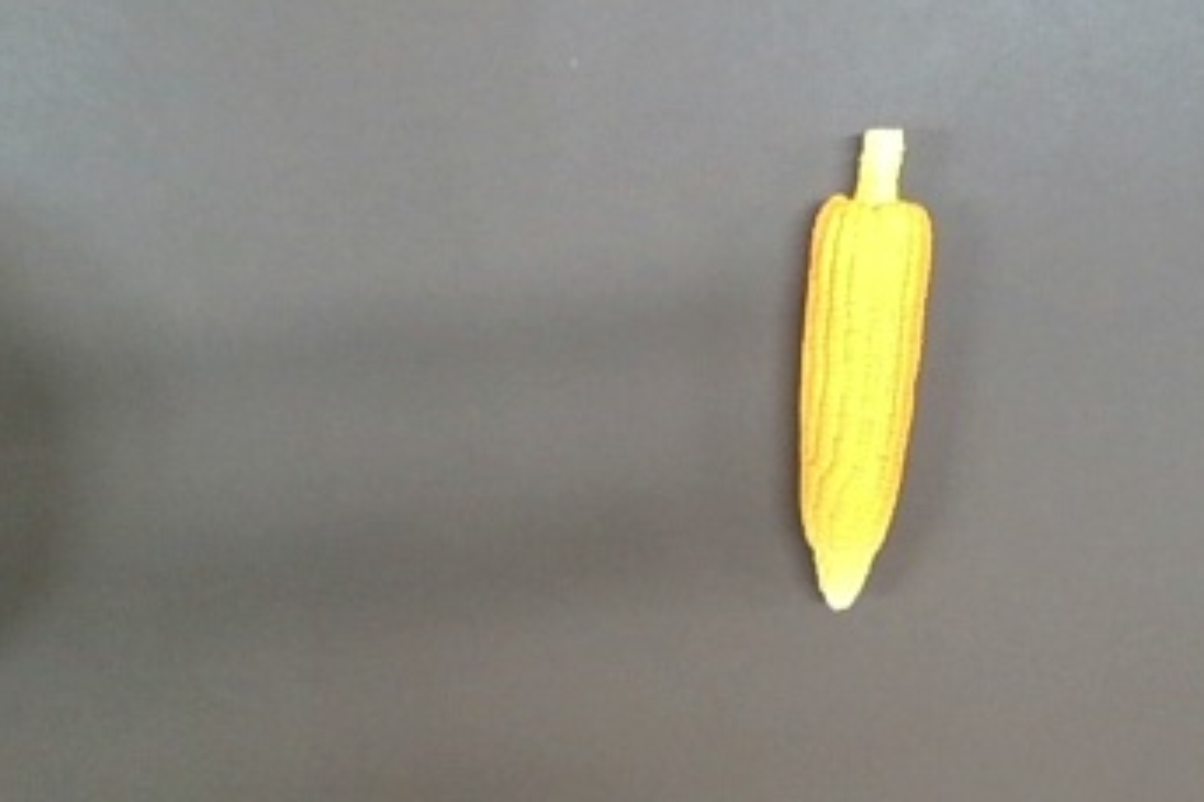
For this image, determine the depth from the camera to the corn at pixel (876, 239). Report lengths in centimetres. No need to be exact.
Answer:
About 56cm.
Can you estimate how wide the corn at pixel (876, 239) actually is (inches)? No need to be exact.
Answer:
It's about 2in across.
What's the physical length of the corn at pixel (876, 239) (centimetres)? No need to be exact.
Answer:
Roughly 21cm at its longest.
